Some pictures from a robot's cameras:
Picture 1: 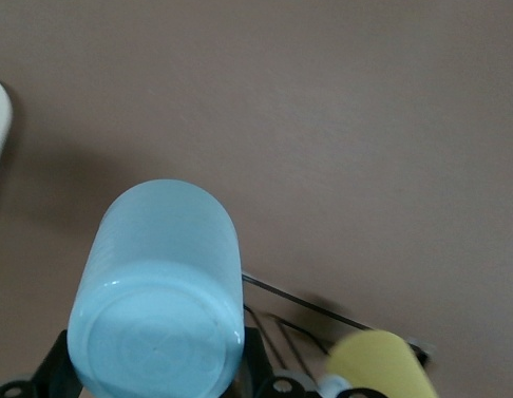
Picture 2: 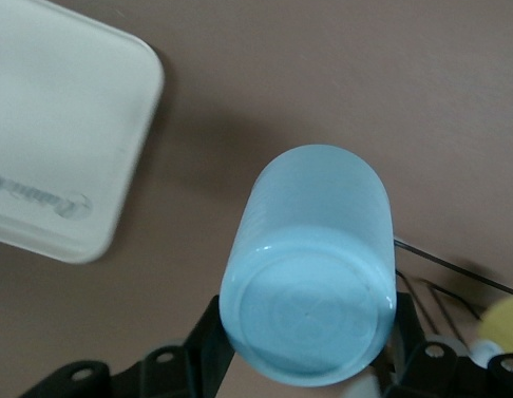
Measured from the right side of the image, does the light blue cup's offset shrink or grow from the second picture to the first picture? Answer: Grow.
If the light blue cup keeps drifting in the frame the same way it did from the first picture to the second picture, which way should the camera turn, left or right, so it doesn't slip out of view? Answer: Right.
